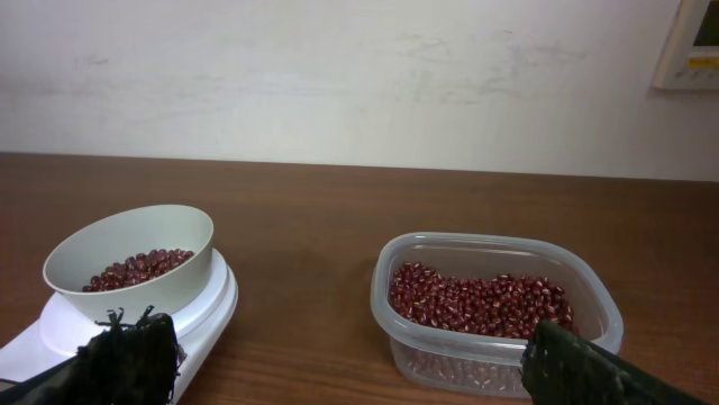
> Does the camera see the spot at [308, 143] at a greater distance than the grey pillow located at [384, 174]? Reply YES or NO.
not in view
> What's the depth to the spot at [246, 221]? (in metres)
about 0.48 metres
